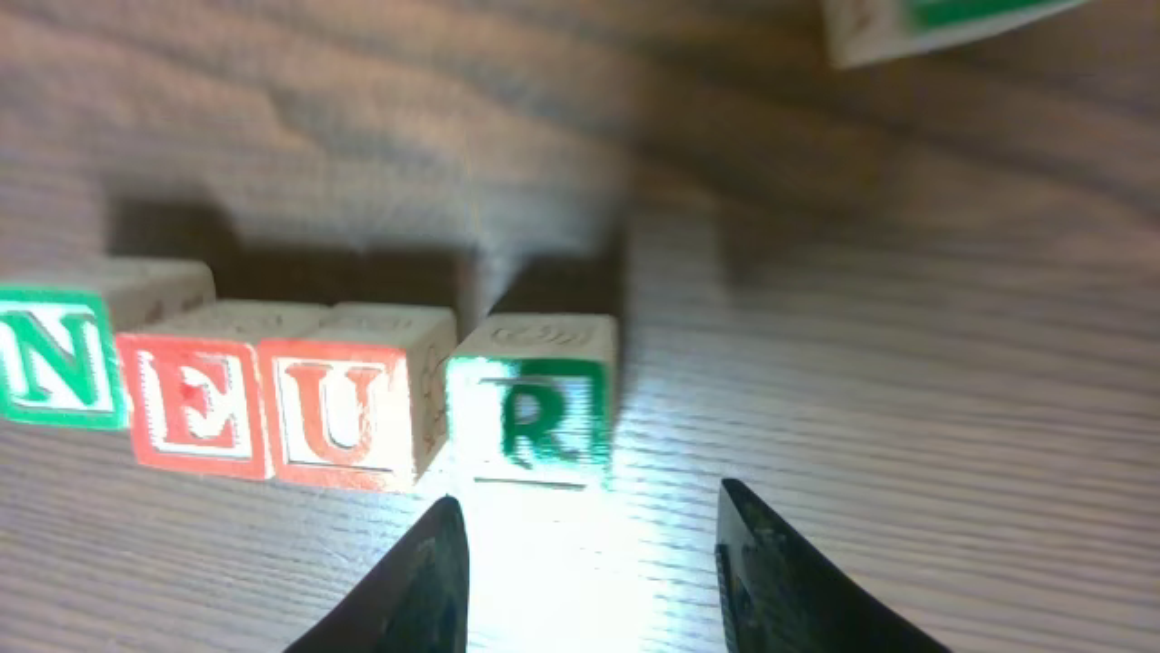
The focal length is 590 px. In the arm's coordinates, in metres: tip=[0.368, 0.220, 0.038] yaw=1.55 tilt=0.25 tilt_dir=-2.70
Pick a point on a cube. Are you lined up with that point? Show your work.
Cube: at (69, 305)
Going straight down, the gripper lands at: (583, 490)
Error right in the picture ≈ -0.101 m
Error up in the picture ≈ 0.033 m
Picture right, in the arm's axes = (cos(yaw), sin(yaw)) = (cos(1.55), sin(1.55)) = (0.021, 1.000)
Picture up, in the arm's axes = (-sin(yaw), cos(yaw)) = (-1.000, 0.021)
Move = error right × picture right + error up × picture up = -0.101 × (0.021, 1.000) + 0.033 × (-1.000, 0.021) = (-0.035, -0.100) m
Goal = tip + move = (0.368, 0.220) + (-0.035, -0.100) = (0.333, 0.120) m
Length of the move = √((-0.035)² + (-0.100)²) = 0.106 m
Lined up (within 0.02 m)? 0.106 ≥ 0.02, so no
